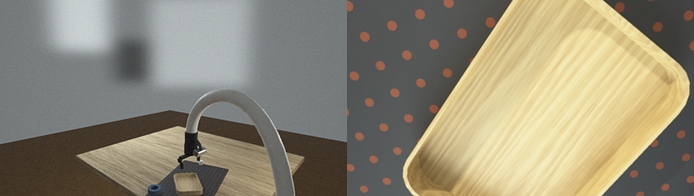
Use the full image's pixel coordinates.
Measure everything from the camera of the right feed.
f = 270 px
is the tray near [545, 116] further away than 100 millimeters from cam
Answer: Yes.
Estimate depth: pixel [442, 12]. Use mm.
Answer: About 156 millimeters from the camera.
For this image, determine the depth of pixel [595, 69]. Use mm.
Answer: Roughly 159 millimeters from the viewpoint.
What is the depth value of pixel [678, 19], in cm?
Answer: About 15.3 centimeters from the camera.
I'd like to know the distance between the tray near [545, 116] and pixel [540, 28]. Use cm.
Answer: approx 5.3 centimeters
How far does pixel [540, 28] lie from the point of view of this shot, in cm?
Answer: Close to 15.4 centimeters.
